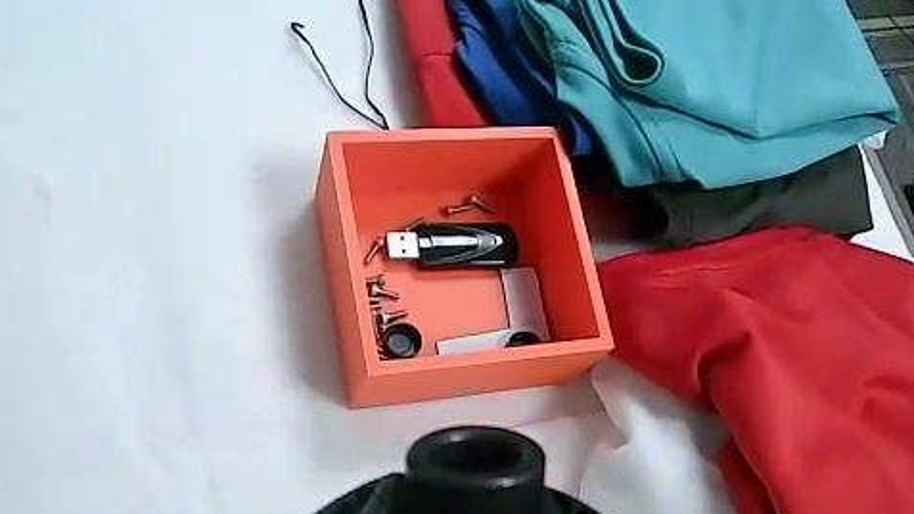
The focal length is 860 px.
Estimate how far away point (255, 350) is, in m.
0.35
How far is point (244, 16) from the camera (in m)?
0.40
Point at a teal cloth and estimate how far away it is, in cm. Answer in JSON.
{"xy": [706, 45], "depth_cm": 38.7}
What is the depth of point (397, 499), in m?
0.13
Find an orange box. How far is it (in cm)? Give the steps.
Position in the image: (388, 179)
Endpoints: (440, 128), (483, 392)
Span in the image = sqrt((483 - 440)^2 + (392 - 128)^2) = 267 px
Actual span: about 10.8 cm
Distance from the camera = focal length * actual span / span in the image = 860 * 10.8 / 267 = 34.8 cm
